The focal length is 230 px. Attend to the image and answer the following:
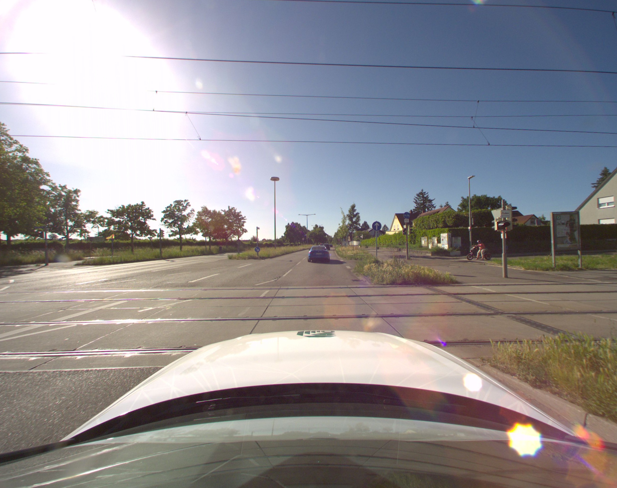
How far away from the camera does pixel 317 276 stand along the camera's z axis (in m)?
11.5

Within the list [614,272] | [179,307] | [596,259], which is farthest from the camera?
[596,259]

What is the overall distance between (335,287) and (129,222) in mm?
46254

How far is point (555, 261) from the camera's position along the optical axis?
472 inches

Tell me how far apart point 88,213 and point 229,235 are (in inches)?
1196

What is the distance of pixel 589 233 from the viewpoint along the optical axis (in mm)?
23479

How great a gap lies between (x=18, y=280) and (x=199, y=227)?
3794 centimetres

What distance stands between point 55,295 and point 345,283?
9.96m

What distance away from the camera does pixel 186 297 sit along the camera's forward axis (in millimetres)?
7089

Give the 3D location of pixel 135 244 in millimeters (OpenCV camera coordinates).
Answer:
(-37513, 321, 48760)

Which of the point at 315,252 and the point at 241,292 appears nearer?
the point at 241,292

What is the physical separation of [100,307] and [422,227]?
1268 inches

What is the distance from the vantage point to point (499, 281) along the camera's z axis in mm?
9508

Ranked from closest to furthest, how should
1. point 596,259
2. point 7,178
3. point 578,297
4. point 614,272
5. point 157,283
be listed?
point 578,297, point 157,283, point 614,272, point 596,259, point 7,178

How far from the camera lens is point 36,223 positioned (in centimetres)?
2304

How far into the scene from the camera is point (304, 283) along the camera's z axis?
9420 millimetres

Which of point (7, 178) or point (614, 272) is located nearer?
point (614, 272)

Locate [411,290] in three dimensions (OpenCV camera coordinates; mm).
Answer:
(3304, 1576, 7743)

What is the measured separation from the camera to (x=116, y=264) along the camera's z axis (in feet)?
65.8

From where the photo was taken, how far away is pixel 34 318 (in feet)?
16.9

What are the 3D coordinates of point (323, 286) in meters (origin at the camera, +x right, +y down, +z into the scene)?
(0.40, 1.64, 8.77)

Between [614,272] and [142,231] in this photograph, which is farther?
[142,231]

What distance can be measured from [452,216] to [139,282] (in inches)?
1074
